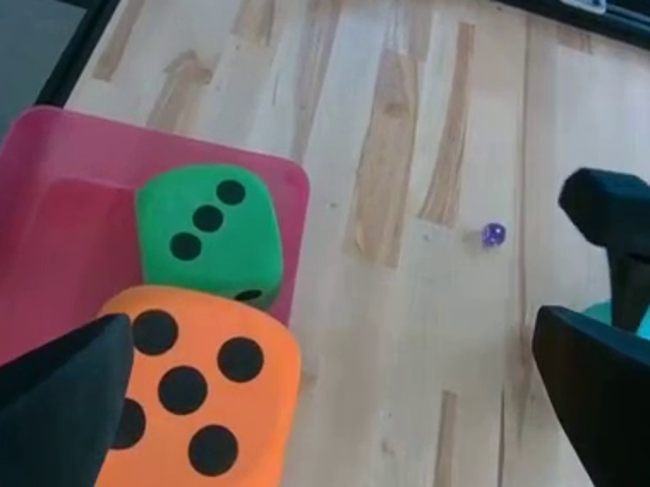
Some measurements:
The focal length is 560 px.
What's the image-vertical offset of the orange die at (191, 470) from the gripper's line in the wrist camera, in cm? Answer: down by 7.9
left/right distance from the fingertips to the bright green die at (206, 216)
Report lengths in cm. Answer: left by 6.0
How far must the arm move sideways so the gripper is aligned with the pink tray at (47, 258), in cm? Answer: left by 17.4
If the hand keeps moving straight where it points, how far until the fingertips are level with the orange die at (191, 470), in cm? Leave out the unit. Answer: 5.3
How far ahead of your fingertips is the bright green die at (206, 216), counting only the way the gripper faces, in cm? Leave out the unit. Answer: 20.3
Should you shift left or right to be lined up with the orange die at (191, 470)? Answer: left
